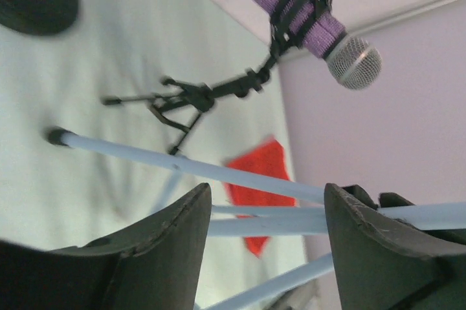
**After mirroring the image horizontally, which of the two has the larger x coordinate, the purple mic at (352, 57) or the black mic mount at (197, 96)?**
The black mic mount

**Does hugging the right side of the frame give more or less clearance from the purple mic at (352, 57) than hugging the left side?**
Less

